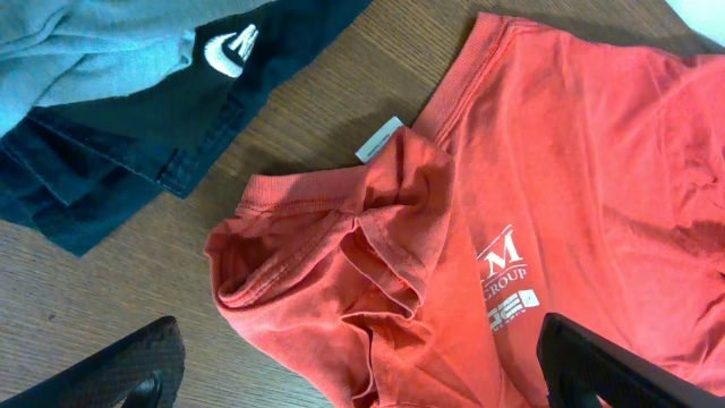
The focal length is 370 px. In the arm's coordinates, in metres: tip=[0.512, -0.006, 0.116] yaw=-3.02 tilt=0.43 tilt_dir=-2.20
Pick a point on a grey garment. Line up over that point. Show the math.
Grey garment: at (88, 50)
Spot straight below the gripper: (302, 241)
Gap right in the picture ≈ -0.073 m
Gap up in the picture ≈ 0.076 m
Picture right, in the arm's axes = (cos(yaw), sin(yaw)) = (cos(-3.02), sin(-3.02)) = (-0.993, -0.121)
Picture up, in the arm's axes = (-sin(yaw), cos(yaw)) = (0.121, -0.993)
Move = gap right × picture right + gap up × picture up = -0.073 × (-0.993, -0.121) + 0.076 × (0.121, -0.993) = (0.082, -0.067) m
Goal = tip + move = (0.512, -0.006) + (0.082, -0.067) = (0.594, -0.073) m
Distance to move = √(0.082² + (-0.067)²) = 0.106 m
Lined up already (within 0.02 m)? 0.106 ≥ 0.02, so no
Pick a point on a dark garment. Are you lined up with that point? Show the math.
Dark garment: at (84, 173)
Spot straight below the gripper: (302, 241)
Gap right in the picture ≈ -0.093 m
Gap up in the picture ≈ 0.036 m
Picture right, in the arm's axes = (cos(yaw), sin(yaw)) = (cos(-3.02), sin(-3.02)) = (-0.993, -0.121)
Picture up, in the arm's axes = (-sin(yaw), cos(yaw)) = (0.121, -0.993)
Move = gap right × picture right + gap up × picture up = -0.093 × (-0.993, -0.121) + 0.036 × (0.121, -0.993) = (0.097, -0.024) m
Goal = tip + move = (0.512, -0.006) + (0.097, -0.024) = (0.609, -0.030) m
Distance to move = √(0.097² + (-0.024)²) = 0.100 m
Lined up (within 0.02 m)? 0.100 ≥ 0.02, so no
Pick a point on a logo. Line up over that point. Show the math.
Logo: at (220, 61)
Spot straight below the gripper: (302, 241)
Gap right in the picture ≈ -0.035 m
Gap up in the picture ≈ 0.081 m
Picture right, in the arm's axes = (cos(yaw), sin(yaw)) = (cos(-3.02), sin(-3.02)) = (-0.993, -0.121)
Picture up, in the arm's axes = (-sin(yaw), cos(yaw)) = (0.121, -0.993)
Move = gap right × picture right + gap up × picture up = -0.035 × (-0.993, -0.121) + 0.081 × (0.121, -0.993) = (0.045, -0.076) m
Goal = tip + move = (0.512, -0.006) + (0.045, -0.076) = (0.557, -0.082) m
Distance to move = √(0.045² + (-0.076)²) = 0.088 m
Lined up already (within 0.02 m)? 0.088 ≥ 0.02, so no
